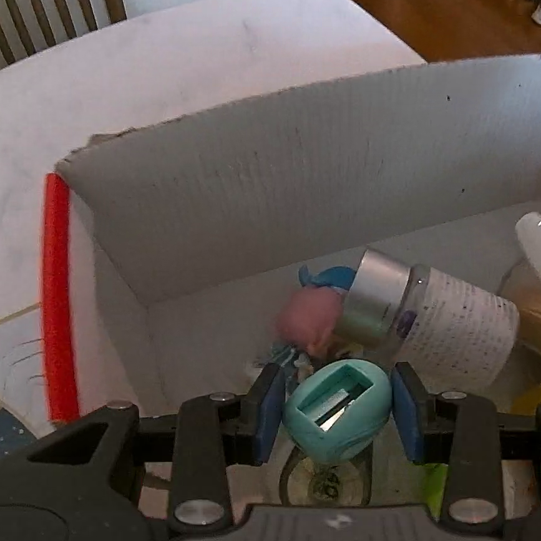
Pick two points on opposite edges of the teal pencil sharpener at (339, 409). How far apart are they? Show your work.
True size ≈ 3.3 cm
Edge pixels: (296, 444), (385, 373)
Size in the image = sqrt((385 - 296)^2 + (444 - 373)^2) = 114 px
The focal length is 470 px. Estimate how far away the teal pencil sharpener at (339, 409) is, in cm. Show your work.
Distance from the camera = focal length * true size / size in the image = 470 * 3.3 / 114 = 13.6 cm
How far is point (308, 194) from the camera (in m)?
0.205
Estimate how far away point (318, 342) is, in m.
0.198
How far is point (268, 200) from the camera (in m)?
0.200
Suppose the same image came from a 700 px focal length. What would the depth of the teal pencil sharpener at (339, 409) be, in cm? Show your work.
Distance from the camera = focal length * true size / size in the image = 700 * 3.3 / 114 = 20.3 cm
